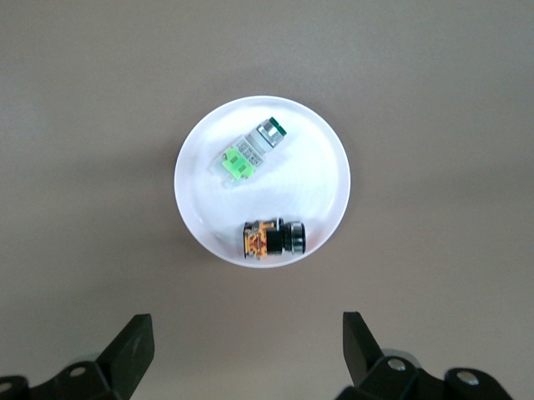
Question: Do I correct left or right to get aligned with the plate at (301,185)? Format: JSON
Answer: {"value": "right"}

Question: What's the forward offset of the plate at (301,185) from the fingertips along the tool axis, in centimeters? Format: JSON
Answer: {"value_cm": 20.1}

